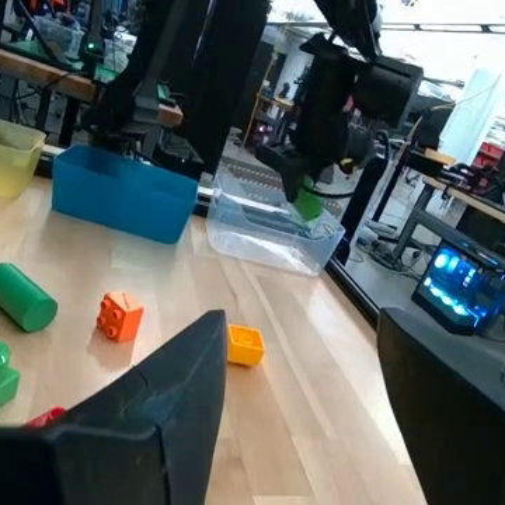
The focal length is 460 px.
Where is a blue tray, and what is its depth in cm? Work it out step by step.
Location: (115, 191)
Edge pixels: (53, 173), (189, 213)
Apparent span = √((189 − 53)² + (213 − 173)²) = 142 px
Real span ≈ 17.4 cm
Depth = focal length × real span / apparent span = 460 × 17.4 / 142 = 56.4 cm
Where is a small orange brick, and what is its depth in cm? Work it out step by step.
Location: (118, 320)
Edge pixels: (113, 339), (126, 293)
Apparent span = √((126 − 113)² + (339 − 293)²) = 48 px
Real span ≈ 3.9 cm
Depth = focal length × real span / apparent span = 460 × 3.9 / 48 = 37.4 cm
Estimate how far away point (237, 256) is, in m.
0.656
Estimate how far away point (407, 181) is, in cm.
465.2
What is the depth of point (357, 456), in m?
0.355
